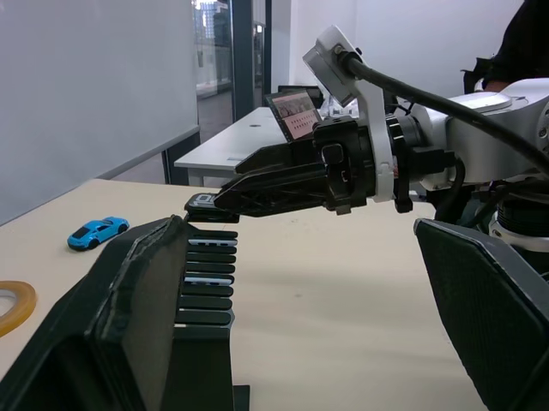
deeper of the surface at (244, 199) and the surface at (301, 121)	The surface at (301, 121)
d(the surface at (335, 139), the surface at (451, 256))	129 mm
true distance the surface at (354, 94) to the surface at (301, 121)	920 mm
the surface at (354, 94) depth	197 mm
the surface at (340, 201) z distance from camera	208 mm
